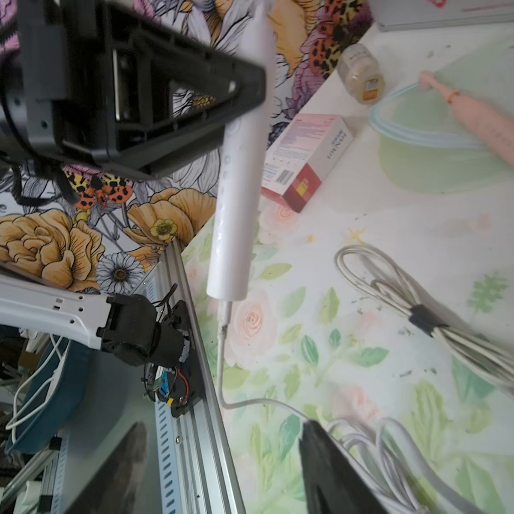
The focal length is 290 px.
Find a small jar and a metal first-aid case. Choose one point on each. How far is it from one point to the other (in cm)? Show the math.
Small jar: pixel (358, 67), depth ≈ 41.0 cm
Metal first-aid case: pixel (390, 18), depth ≈ 44.5 cm
Difference in the image plane ≈ 11.3 cm
Depth difference = 44.5 - 41.0 = 3.5 cm
Total distance = sqrt(difference in the image plane^2 + depth difference^2) = sqrt(11.3^2 + 3.5^2) = 11.8 cm
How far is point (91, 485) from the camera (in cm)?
6.7
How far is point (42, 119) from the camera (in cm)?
12.7
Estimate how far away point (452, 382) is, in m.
0.23
